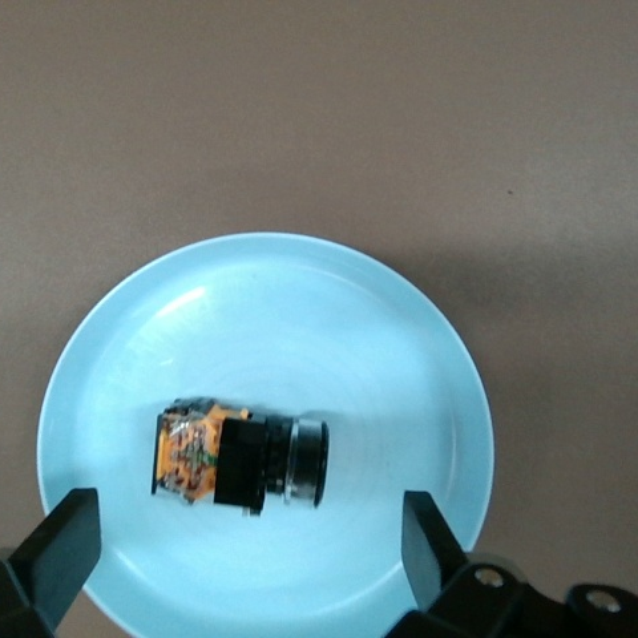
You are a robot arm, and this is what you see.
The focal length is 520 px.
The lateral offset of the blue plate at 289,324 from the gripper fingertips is 1.3 cm right.
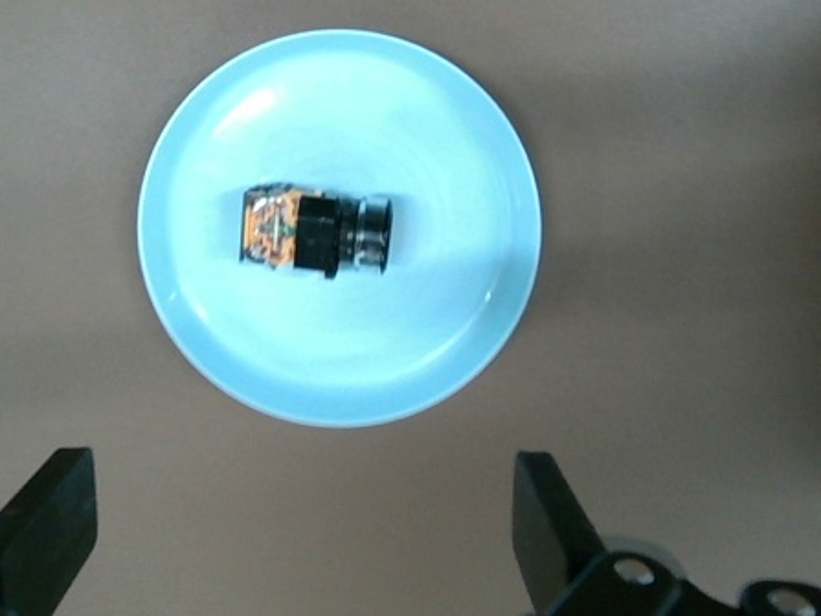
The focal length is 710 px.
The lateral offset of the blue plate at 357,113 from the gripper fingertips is 1.4 cm right.
